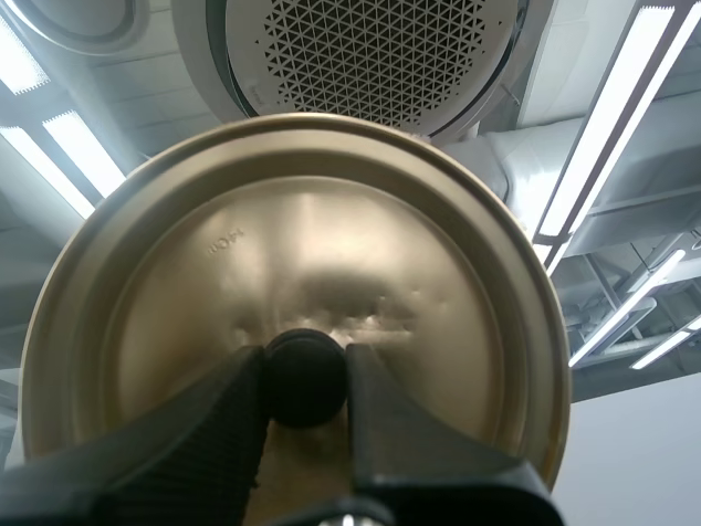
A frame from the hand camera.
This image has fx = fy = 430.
Estimate the real-world distance between pixel 620,323 and pixel 416,85. I need it in metres. Number only.
2.32
please estimate depth for pixel 592,361
I need it in metres. Number only.
3.06
Can you tell how far pixel 686,276 is from the camera in metres? Number only.
2.26
which one is more distant pixel 290,22 or pixel 416,85
pixel 416,85
Please compute the straight-line distance between pixel 503,146 and pixel 539,118. I need it in metres. Number only.
0.20
How far is pixel 620,323 from me, looking through this camera in metres? Number only.
2.61
Is pixel 539,118 less than 0.9 m from the camera?
no
Does pixel 503,146 lie beyond 3 m of the camera?
no
